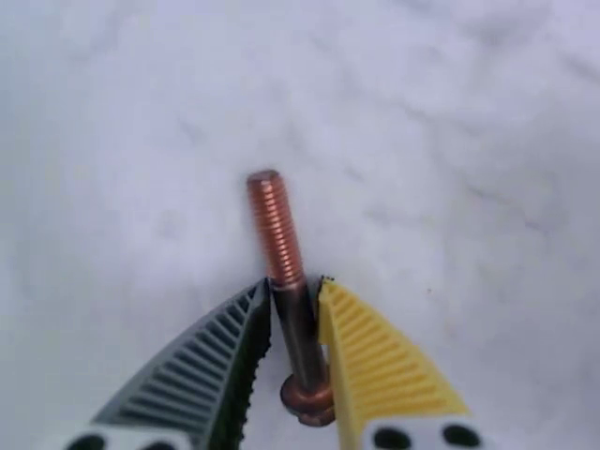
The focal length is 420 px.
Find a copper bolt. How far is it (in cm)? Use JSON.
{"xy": [307, 396], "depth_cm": 12.2}
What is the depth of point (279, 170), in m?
0.12
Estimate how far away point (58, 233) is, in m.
0.12
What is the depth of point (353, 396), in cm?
8.7
